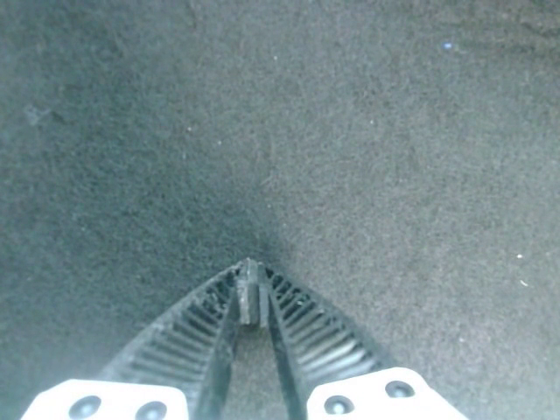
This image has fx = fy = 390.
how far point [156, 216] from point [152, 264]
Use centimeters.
2.0 centimeters
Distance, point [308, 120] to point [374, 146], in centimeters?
Roughly 2.8 centimeters.
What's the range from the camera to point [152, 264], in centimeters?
Estimated at 13.4 centimeters.
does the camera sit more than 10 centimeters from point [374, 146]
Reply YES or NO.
YES.
